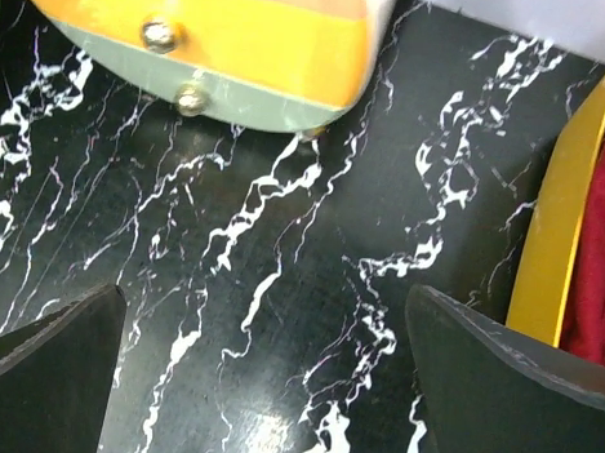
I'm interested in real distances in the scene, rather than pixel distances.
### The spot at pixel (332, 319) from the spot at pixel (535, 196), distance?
Approximately 18.1 cm.

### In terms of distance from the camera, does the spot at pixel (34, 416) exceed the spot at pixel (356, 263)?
no

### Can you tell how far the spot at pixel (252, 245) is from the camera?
38.7 cm or so.

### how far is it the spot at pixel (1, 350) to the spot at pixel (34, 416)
~1.4 cm

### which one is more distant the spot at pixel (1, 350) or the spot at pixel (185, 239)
It would be the spot at pixel (185, 239).

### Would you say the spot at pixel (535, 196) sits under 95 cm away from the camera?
yes

